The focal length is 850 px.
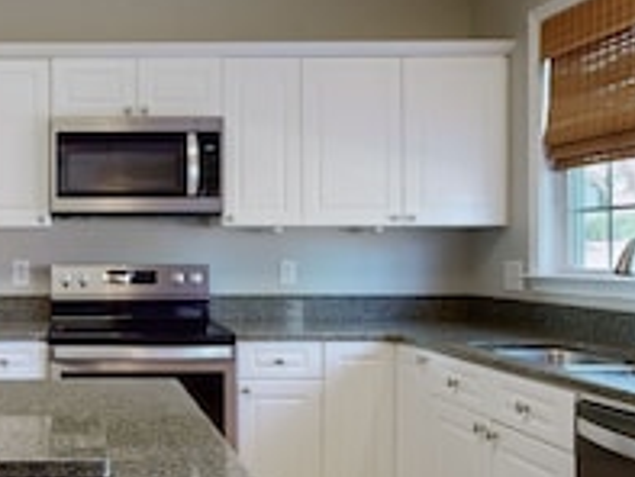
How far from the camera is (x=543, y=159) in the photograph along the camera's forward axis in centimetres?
384

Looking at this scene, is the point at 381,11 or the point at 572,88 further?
the point at 381,11

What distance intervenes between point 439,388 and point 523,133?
124 cm

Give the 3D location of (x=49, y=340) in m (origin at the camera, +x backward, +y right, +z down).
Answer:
(-3.34, -1.09, 0.42)

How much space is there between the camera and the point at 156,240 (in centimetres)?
400

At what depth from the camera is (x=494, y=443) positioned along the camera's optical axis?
295 cm

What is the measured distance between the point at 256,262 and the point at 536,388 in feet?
5.64

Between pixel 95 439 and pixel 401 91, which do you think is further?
pixel 401 91

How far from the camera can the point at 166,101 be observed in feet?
12.1

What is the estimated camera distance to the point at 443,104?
13.2ft

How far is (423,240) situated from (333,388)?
1.07m

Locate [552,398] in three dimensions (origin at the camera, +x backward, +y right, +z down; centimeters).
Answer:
(-264, 60, 44)

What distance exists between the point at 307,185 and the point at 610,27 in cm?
124

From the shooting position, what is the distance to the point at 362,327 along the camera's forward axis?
4.16 m

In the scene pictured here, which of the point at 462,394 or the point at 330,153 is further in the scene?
the point at 330,153

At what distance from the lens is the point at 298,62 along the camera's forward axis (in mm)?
3871

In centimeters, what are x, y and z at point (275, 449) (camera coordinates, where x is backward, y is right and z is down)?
(-354, -19, 86)

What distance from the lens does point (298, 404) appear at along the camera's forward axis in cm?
357

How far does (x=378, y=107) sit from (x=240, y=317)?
112 centimetres

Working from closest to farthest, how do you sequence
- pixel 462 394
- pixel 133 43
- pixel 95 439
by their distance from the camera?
1. pixel 95 439
2. pixel 462 394
3. pixel 133 43

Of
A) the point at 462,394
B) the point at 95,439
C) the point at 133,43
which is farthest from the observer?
the point at 133,43

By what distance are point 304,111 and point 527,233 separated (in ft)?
3.39

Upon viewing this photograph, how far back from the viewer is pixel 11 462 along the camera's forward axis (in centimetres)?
119
